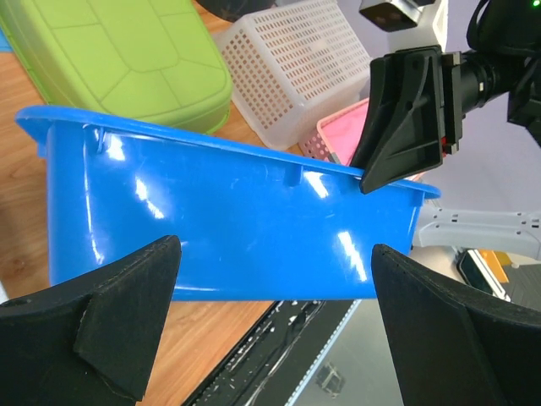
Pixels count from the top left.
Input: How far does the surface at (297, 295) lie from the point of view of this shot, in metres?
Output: 0.30 metres
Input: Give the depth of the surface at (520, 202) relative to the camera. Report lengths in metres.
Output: 0.76 metres
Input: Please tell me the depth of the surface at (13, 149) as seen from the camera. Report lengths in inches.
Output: 17 inches
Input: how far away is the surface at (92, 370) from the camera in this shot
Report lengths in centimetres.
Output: 8 centimetres
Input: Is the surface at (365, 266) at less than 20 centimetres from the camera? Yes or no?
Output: no
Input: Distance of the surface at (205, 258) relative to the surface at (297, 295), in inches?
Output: 4 inches
